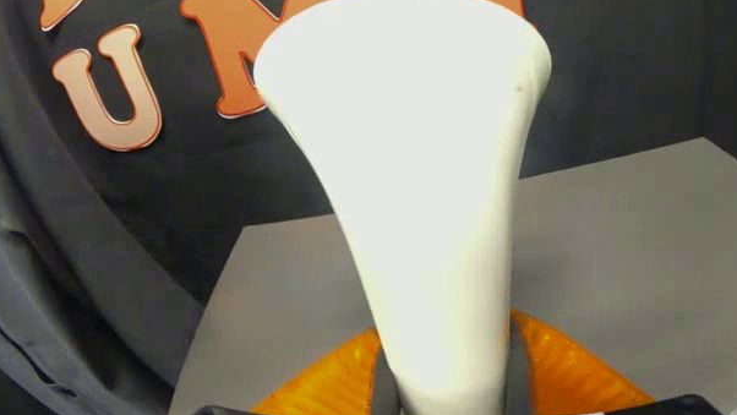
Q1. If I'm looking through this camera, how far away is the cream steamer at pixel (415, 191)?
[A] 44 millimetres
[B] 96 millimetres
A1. B

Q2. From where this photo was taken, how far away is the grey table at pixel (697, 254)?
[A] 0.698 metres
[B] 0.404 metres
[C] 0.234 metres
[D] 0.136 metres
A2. C

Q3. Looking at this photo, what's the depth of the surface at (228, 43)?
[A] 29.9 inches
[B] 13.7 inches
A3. A

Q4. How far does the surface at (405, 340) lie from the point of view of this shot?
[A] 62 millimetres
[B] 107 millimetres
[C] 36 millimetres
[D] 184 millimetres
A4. B

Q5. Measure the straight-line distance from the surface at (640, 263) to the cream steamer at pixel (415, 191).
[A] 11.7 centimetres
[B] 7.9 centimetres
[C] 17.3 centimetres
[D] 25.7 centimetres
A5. D

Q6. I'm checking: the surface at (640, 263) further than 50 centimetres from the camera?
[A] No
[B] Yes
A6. A

